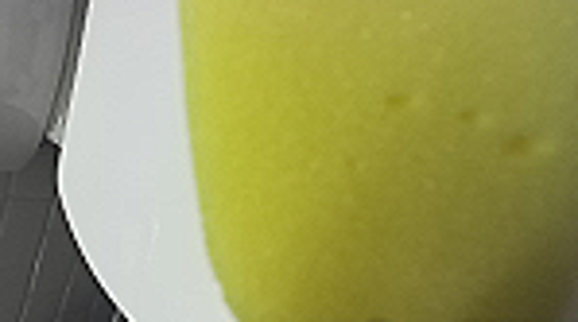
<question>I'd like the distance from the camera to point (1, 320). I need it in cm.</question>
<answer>roughly 66.9 centimetres</answer>
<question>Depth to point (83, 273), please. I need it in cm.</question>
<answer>roughly 78.1 centimetres</answer>
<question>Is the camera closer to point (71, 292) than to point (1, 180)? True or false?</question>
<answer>false</answer>
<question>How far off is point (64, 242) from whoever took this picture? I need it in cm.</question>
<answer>roughly 71.3 centimetres</answer>
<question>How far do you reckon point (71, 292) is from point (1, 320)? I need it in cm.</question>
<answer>roughly 13.7 centimetres</answer>
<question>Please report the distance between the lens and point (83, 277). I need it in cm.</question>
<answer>roughly 78.5 centimetres</answer>
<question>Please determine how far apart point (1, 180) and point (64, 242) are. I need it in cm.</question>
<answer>roughly 19.9 centimetres</answer>
